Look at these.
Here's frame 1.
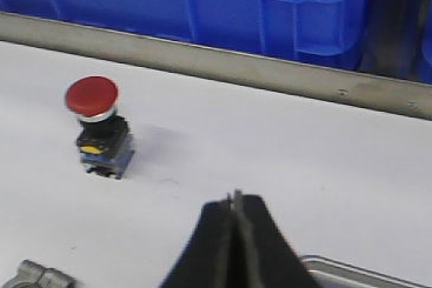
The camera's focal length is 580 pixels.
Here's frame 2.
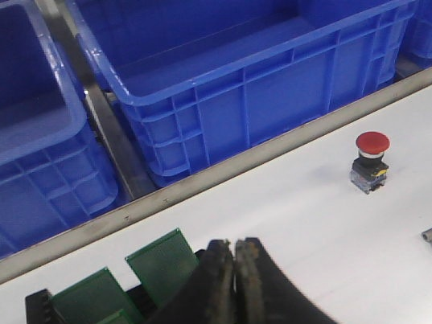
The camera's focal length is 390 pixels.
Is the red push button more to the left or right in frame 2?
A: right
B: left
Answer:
A
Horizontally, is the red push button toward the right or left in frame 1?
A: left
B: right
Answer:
A
